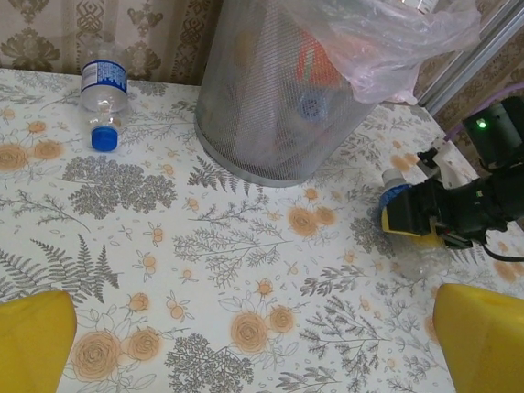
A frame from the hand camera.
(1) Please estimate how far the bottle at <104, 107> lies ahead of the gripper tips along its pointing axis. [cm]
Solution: approx. 35.6 centimeters
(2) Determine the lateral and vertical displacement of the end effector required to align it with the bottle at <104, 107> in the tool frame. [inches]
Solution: left 6.9 inches, down 1.7 inches
